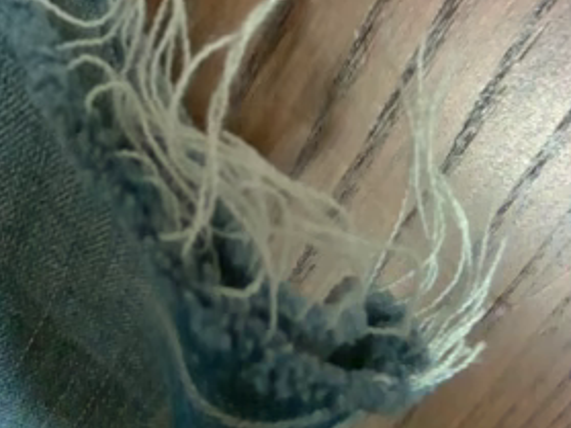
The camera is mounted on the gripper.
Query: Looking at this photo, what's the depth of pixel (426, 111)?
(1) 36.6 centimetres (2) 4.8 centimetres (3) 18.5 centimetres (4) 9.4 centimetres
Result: (4) 9.4 centimetres
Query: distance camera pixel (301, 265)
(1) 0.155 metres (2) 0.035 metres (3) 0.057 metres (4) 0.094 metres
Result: (4) 0.094 metres
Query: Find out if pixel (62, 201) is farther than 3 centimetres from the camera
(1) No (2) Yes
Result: (2) Yes
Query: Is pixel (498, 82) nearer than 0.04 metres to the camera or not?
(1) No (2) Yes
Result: (1) No
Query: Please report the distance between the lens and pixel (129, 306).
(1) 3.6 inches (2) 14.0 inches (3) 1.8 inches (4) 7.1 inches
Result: (1) 3.6 inches
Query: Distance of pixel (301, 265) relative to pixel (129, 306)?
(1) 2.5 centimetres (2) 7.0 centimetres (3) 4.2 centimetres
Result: (1) 2.5 centimetres
